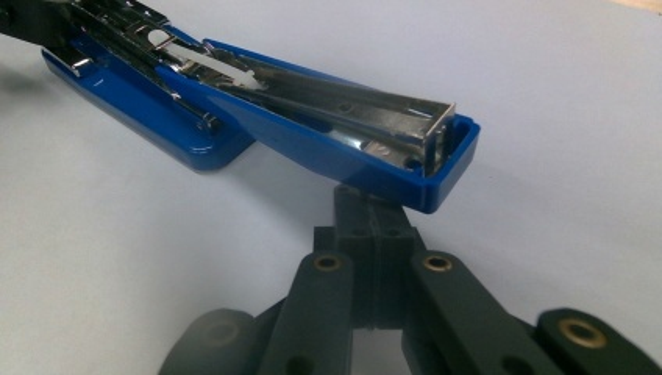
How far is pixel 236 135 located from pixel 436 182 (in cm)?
8.9

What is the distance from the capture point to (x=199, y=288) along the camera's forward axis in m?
0.110

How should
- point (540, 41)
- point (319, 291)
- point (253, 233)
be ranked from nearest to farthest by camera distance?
point (319, 291), point (253, 233), point (540, 41)

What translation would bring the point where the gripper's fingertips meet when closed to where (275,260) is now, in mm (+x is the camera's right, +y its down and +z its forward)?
(-27, 18, 3)

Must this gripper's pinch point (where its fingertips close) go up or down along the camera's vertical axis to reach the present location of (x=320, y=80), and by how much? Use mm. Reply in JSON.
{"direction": "up", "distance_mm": 34}

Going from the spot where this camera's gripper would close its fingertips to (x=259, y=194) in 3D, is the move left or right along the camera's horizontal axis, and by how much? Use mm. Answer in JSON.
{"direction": "left", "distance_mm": 36}

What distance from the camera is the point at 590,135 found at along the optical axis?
14.4cm

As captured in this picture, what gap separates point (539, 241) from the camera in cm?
11.7

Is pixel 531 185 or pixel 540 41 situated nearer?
pixel 531 185

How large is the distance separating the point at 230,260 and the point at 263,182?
0.109 ft

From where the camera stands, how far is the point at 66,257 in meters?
0.117

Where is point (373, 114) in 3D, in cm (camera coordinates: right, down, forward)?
(1.0, -1.7, 8.0)

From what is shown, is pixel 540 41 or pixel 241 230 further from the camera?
pixel 540 41

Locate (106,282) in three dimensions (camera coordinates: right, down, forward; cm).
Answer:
(-7.4, 3.2, 11.2)

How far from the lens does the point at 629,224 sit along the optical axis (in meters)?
0.120

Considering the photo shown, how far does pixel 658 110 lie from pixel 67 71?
27.3cm

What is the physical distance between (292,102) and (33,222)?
0.371 feet

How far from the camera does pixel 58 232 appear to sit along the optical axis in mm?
123

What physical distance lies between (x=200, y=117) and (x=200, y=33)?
0.092 metres

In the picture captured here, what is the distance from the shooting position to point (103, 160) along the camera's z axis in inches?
5.58

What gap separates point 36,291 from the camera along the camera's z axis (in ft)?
0.364

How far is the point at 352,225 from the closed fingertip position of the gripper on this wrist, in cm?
3.4

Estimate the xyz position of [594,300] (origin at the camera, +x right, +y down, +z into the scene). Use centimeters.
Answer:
(8.3, 3.6, 10.6)

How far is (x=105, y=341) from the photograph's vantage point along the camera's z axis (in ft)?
0.334

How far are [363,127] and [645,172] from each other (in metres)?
0.128

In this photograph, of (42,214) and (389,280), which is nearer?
(389,280)

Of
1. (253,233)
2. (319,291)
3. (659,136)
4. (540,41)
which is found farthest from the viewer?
(540,41)
